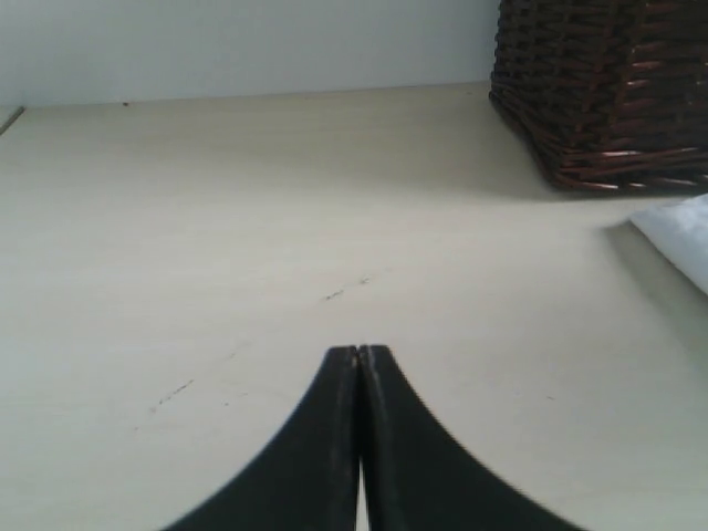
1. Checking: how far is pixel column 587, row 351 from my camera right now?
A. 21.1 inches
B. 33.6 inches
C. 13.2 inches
C
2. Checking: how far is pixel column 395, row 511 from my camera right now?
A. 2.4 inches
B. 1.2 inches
A
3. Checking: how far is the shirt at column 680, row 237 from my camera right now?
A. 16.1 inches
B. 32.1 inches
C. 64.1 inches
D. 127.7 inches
A
